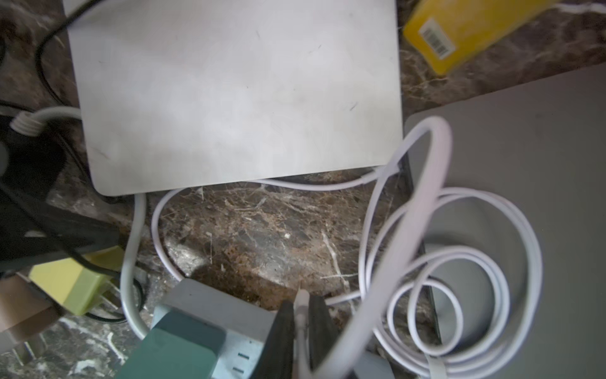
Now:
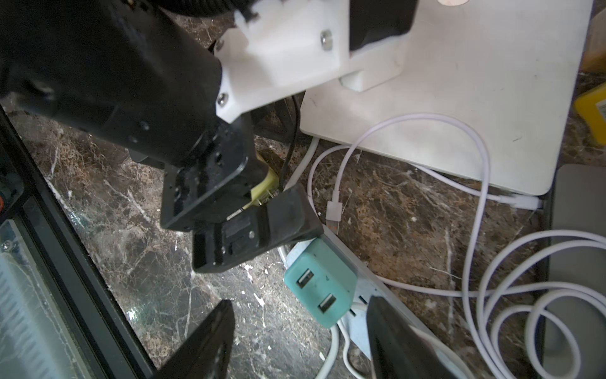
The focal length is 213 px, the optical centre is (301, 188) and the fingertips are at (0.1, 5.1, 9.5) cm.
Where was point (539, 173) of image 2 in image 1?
[388, 134]
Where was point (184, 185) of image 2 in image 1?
out of view
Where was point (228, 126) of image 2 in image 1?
out of view
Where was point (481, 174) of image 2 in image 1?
[330, 164]
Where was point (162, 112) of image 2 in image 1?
out of view
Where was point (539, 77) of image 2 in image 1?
[355, 15]
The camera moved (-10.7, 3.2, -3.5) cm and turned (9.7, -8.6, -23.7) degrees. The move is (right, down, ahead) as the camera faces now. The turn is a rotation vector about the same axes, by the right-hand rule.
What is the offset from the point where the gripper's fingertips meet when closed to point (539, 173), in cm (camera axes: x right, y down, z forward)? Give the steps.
Match in image 1: (388, 134)
Lens distortion: small
With the camera's turn undone = (388, 134) rotated by (-9.7, 8.6, 23.7) degrees = (434, 216)
Parallax in x = 434 - 539 = -105 px
Pixels from centre = 434 - 301 = 133 px
Depth = (focal length · move right - pixels from centre · move ahead) / parallax = (213 · (-10.7) - 133 · (-3.5)) / (-105) = (-2279.1 - (-465.5)) / (-105) = -1813.6 / (-105) = 17.3 cm
Right of the camera = (x - centre x) · depth / focal length = (539 - 301) · 17.3 / 213 = 19.3 cm
Down from the camera = (y - centre y) · depth / focal length = (173 - 188) · 17.3 / 213 = -1.2 cm
From the fingertips = (right, down, depth) - fingertips = (19.3, -1.2, 17.3) - (0.1, 5.1, 9.5) = (19.2, -6.3, 7.8) cm
Between the fingers? no
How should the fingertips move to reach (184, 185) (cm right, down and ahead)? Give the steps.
Match in image 1: out of view, so can't triangulate
Estimated depth ≈ 10.3 cm
Right of the camera = (x - centre x) · depth / focal length = (184 - 301) · 10.3 / 213 = -5.7 cm
Down from the camera = (y - centre y) · depth / focal length = (185 - 188) · 10.3 / 213 = -0.1 cm
From the fingertips = (right, down, depth) - fingertips = (-5.7, -0.1, 10.3) - (0.1, 5.1, 9.5) = (-5.8, -5.2, 0.8) cm
Between the fingers? no
